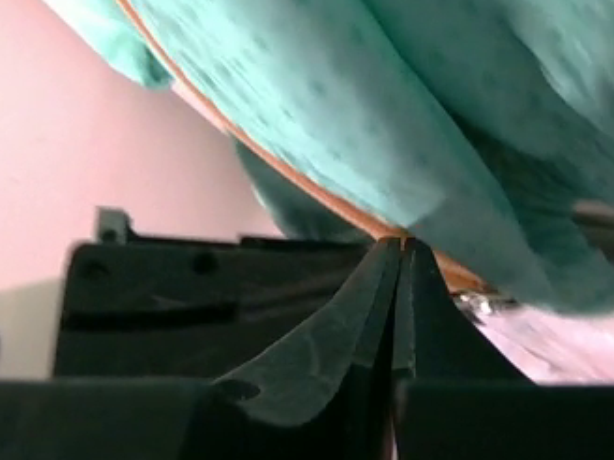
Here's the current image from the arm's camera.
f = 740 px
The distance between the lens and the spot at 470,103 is 14.1 centimetres.
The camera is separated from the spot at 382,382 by 8.4 centimetres.
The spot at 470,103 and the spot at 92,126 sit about 65.9 centimetres from each other.
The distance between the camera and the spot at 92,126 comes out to 75.1 centimetres.
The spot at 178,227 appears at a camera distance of 77.1 centimetres.
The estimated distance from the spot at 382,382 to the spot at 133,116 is 70.6 centimetres.
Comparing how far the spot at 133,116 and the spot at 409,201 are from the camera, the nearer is the spot at 409,201.
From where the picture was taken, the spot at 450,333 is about 9.4 centimetres away.
